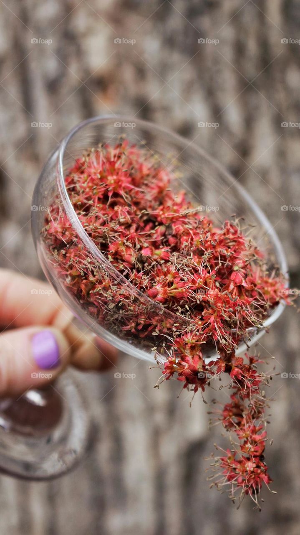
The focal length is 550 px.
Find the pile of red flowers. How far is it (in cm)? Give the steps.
Position in the image: (170, 284)
Opposite edges: (85, 154), (269, 480)
Apparent span = sqrt((269 - 85)^2 + (480 - 154)^2) = 374 px
Real span ≈ 8.6 cm
Distance = focal length * real span / apparent span = 550 * 8.6 / 374 = 12.6 cm
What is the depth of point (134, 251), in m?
0.13
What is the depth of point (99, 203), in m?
0.13
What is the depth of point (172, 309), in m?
0.12
